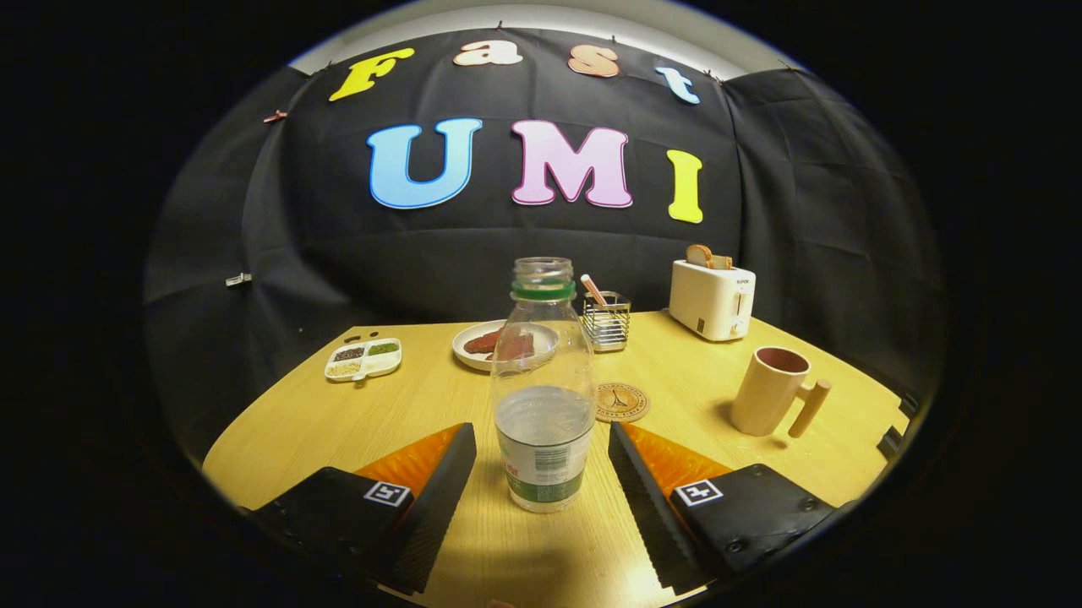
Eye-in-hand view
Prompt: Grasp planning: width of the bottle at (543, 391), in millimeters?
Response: 54 millimeters.

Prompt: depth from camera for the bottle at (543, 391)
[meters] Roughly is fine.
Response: 0.13 meters.

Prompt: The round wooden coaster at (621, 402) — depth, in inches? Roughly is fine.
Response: 13 inches.

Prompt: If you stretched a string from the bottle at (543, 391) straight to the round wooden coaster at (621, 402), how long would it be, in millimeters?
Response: 230 millimeters.

